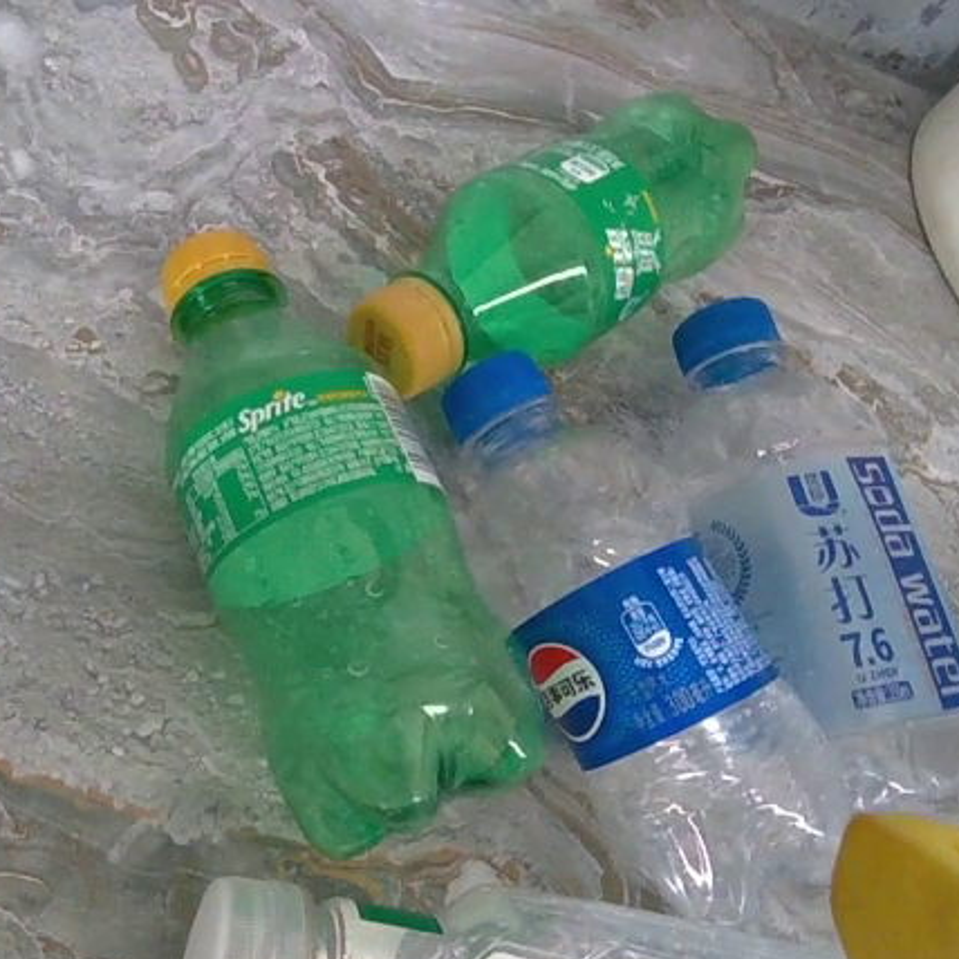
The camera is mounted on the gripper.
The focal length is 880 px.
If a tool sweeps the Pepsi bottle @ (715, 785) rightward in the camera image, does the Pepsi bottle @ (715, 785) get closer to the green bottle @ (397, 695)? No.
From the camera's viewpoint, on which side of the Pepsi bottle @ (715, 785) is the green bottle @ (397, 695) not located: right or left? Right.
